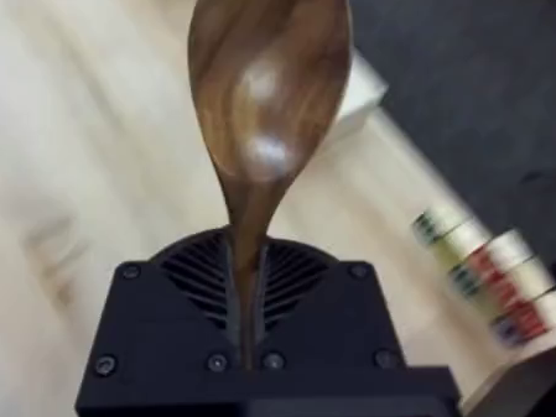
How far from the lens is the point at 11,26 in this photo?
48.0cm

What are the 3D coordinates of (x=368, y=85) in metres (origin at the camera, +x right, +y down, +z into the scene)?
(0.099, -0.137, 0.512)

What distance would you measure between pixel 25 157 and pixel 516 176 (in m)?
1.981

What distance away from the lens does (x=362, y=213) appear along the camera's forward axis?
1.630ft

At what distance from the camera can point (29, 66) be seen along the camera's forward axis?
46.3cm

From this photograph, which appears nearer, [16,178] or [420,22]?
[16,178]

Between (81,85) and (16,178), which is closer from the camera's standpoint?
(16,178)

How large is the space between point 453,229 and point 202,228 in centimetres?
25.8

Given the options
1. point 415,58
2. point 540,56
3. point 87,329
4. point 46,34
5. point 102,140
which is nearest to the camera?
point 87,329

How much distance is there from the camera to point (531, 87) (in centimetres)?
226.6

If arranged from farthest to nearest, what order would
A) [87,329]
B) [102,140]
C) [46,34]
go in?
[46,34] > [102,140] > [87,329]

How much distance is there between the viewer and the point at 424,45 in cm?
221.1

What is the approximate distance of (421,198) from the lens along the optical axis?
52.9 centimetres

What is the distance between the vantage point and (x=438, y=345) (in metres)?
0.450

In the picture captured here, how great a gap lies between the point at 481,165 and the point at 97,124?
1.809 m

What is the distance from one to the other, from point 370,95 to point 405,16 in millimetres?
2020

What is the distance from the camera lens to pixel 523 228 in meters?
1.850

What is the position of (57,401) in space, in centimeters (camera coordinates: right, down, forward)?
(-16.8, 14.8, 33.5)

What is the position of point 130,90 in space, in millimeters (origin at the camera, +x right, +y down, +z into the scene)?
(-162, -130, 486)

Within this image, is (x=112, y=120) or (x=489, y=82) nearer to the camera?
(x=112, y=120)

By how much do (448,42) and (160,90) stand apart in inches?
83.57

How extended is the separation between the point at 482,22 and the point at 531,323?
2.395m

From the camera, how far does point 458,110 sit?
206.1 cm
